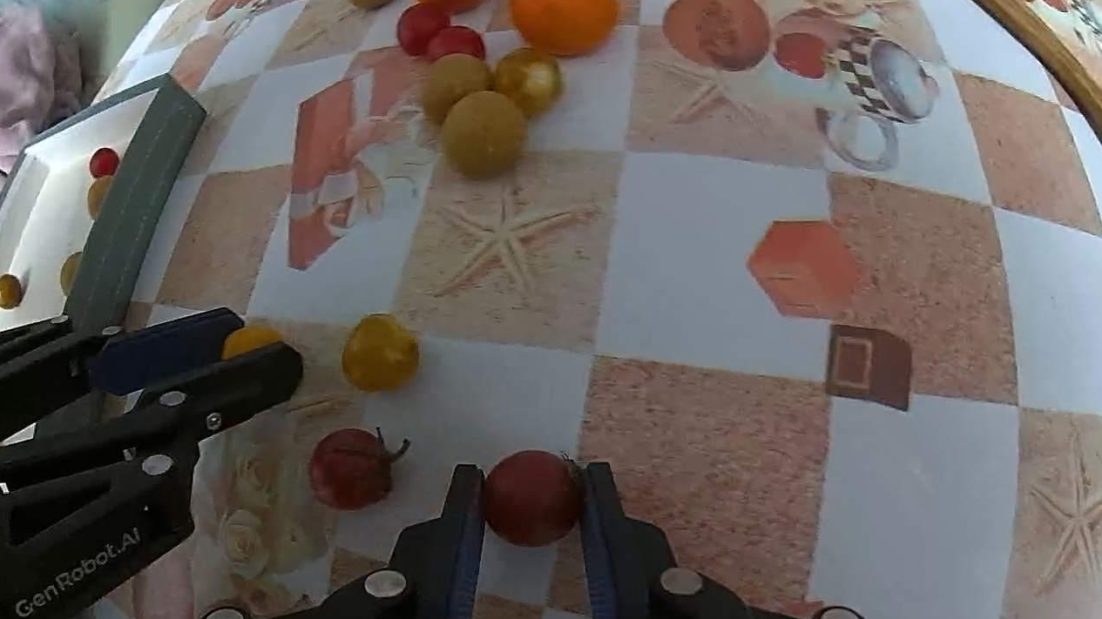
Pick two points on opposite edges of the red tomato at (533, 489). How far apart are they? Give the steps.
Actual span ≈ 2.2 cm
Edge pixels: (533, 449), (533, 547)
Apparent span = 547 − 449 = 98 px
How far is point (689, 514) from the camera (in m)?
0.121
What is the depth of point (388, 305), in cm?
16.0
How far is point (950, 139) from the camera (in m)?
0.130
